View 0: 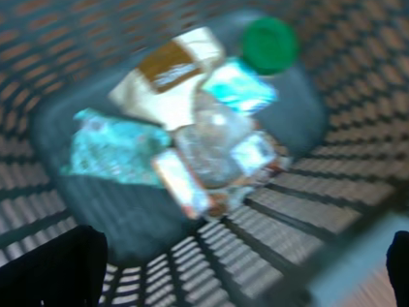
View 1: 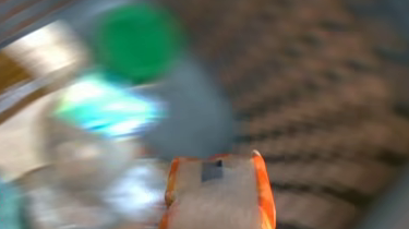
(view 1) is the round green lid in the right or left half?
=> left
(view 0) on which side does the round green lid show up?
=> right
